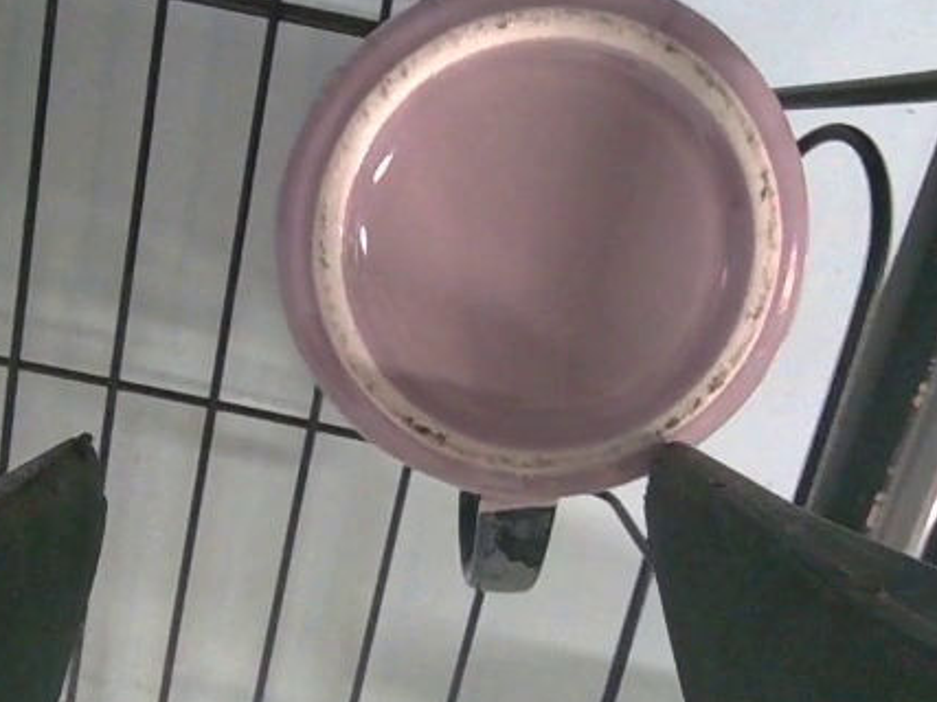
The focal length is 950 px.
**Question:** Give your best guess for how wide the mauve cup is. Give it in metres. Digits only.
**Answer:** 0.079

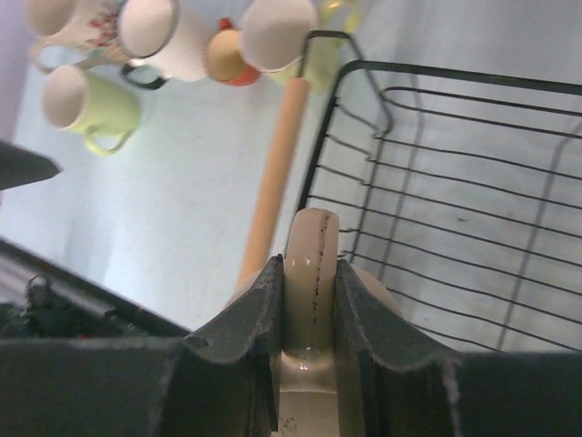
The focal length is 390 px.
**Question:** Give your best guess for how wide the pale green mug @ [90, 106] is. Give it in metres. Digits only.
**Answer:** 0.083

